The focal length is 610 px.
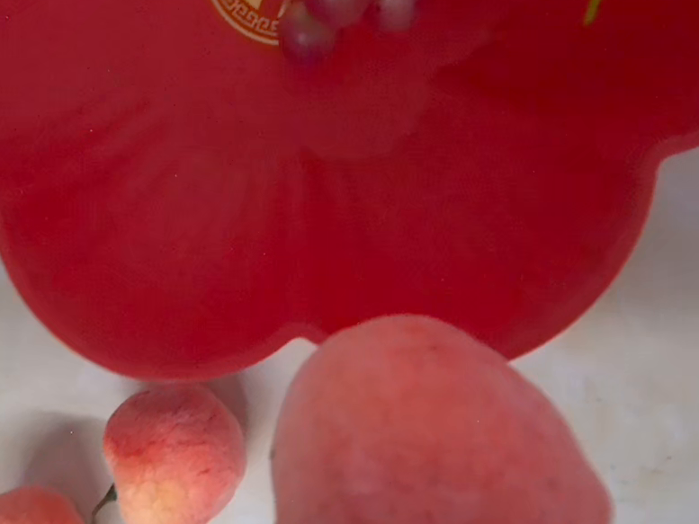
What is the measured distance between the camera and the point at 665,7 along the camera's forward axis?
0.551 ft

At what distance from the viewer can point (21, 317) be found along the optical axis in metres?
0.192

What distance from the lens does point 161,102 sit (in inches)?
7.62

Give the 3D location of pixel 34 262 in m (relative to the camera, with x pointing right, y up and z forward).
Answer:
(-0.083, 0.000, 0.146)

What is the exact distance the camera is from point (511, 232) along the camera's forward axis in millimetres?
160

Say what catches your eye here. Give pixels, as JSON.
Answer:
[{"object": "peach", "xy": [437, 518]}]

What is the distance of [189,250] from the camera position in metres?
0.169

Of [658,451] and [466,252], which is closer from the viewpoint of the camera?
[466,252]

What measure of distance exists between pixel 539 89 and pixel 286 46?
0.236 feet

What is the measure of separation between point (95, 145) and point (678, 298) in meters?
0.179

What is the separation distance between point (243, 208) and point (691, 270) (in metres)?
0.132

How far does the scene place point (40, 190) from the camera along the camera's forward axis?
0.158m

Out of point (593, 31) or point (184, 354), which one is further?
point (593, 31)

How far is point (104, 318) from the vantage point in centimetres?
14.7

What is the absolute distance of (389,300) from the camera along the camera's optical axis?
0.154 m

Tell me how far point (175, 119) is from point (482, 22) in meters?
0.099

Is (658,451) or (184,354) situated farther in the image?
(658,451)

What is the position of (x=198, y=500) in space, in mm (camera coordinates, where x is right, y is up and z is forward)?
(-42, -62, 160)
